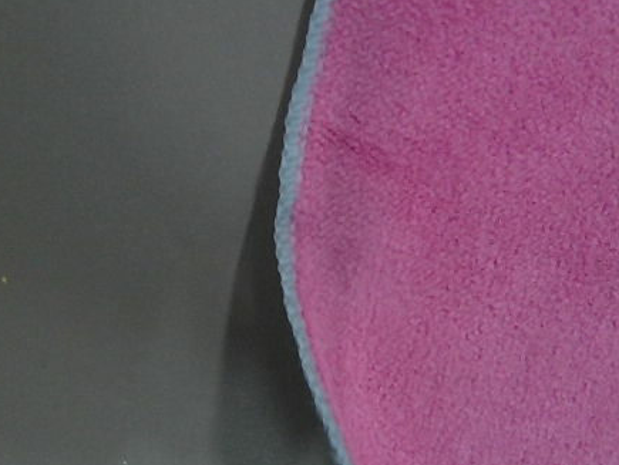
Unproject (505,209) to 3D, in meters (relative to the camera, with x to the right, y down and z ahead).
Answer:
(0.057, -0.007, 0.188)

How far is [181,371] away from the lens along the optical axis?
17.6 cm

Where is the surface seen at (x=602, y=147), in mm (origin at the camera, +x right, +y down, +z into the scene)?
(87, -25, 194)

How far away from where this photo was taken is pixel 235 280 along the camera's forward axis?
6.95 inches

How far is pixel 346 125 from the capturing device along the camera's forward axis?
0.580 feet

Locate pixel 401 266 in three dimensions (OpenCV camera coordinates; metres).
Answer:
(0.026, 0.009, 0.182)

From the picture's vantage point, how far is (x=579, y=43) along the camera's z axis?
0.618ft

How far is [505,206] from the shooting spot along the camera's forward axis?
7.40 inches

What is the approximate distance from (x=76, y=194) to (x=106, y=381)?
0.049 metres

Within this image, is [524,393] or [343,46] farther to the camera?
[524,393]

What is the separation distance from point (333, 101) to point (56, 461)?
118mm

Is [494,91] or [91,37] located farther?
[494,91]

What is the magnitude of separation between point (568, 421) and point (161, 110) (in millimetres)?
151

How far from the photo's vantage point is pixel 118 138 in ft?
0.547

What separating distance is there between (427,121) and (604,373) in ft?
0.322

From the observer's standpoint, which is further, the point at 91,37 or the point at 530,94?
the point at 530,94

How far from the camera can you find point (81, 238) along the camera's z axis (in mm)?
167

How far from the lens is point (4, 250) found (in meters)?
0.164

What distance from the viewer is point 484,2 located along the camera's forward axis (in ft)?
0.594

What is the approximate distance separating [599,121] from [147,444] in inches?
6.20

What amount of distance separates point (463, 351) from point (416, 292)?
0.023 metres
